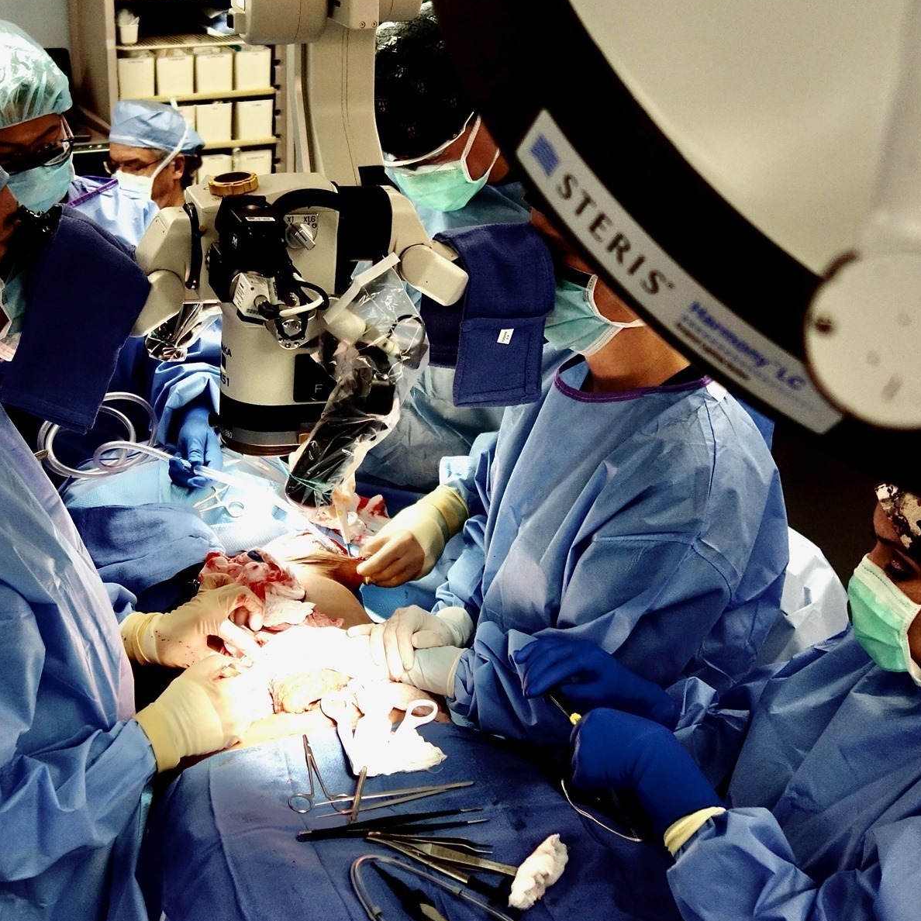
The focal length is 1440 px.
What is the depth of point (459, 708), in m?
1.529
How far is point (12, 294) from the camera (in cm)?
130.7
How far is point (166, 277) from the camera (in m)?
1.192
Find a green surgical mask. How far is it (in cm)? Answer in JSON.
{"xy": [898, 615], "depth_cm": 130.9}
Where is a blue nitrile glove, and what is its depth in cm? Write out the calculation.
Pixel: (589, 678)
Endpoints: (513, 655), (677, 710)
Size in the image = √((677 − 513)² + (710 − 655)²) = 173 px
Actual size ≈ 17.5 cm
Distance from the camera = focal length × actual size / size in the image = 1440 × 17.5 / 173 = 145.7 cm
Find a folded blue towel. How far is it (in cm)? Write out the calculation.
Pixel: (74, 325)
Endpoints: (46, 420), (101, 228)
Size in the image = √((101 − 46)² + (420 − 228)²) = 200 px
Actual size ≈ 17.7 cm
Distance from the camera = focal length × actual size / size in the image = 1440 × 17.7 / 200 = 127.4 cm
